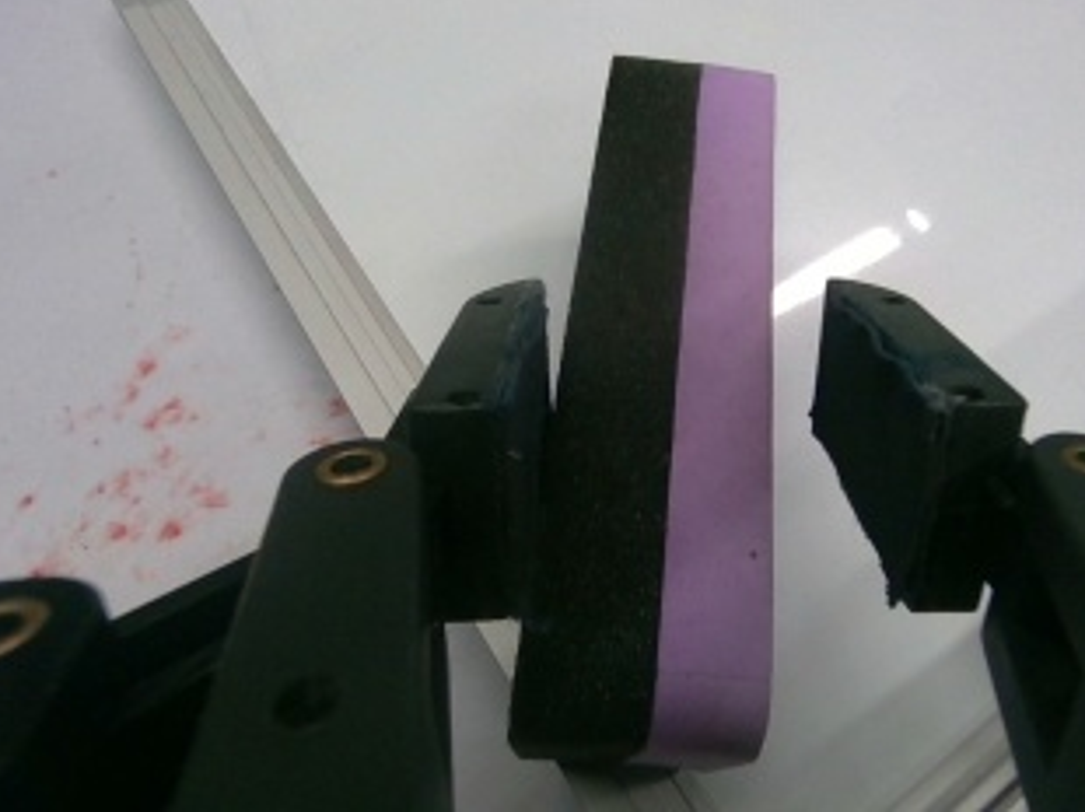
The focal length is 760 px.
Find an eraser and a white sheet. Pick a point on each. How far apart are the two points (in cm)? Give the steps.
Eraser: at (673, 407), depth ≈ 10.7 cm
White sheet: at (117, 446), depth ≈ 15.9 cm
Gap in the image plane ≈ 11.6 cm
Depth gap = 15.9 − 10.7 = 5.2 cm
Total distance = √(gap in the image plane² + depth gap²) = √(11.6² + 5.2²) = 12.7 cm
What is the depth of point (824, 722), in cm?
12.8
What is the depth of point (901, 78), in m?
0.205
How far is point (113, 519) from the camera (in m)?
0.151
